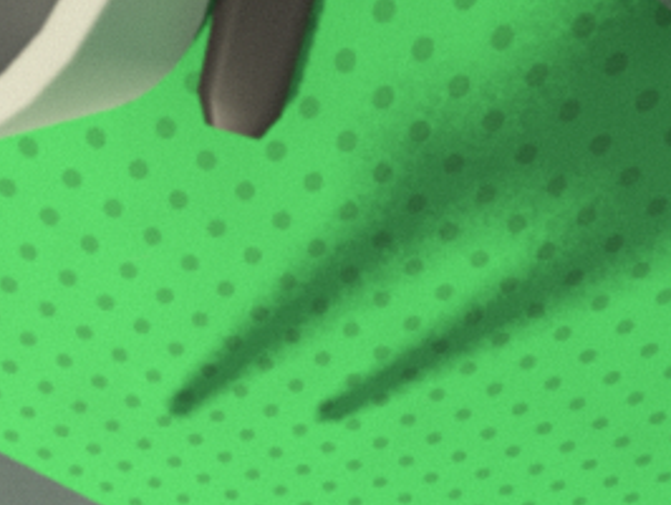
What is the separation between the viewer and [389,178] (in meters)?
0.133

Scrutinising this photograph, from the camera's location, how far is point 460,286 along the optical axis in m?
0.146

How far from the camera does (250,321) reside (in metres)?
0.138

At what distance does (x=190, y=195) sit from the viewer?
125 mm

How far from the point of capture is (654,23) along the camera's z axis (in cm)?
13.4

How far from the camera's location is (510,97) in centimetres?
13.3

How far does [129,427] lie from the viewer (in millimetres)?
142

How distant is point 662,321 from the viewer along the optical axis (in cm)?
16.1
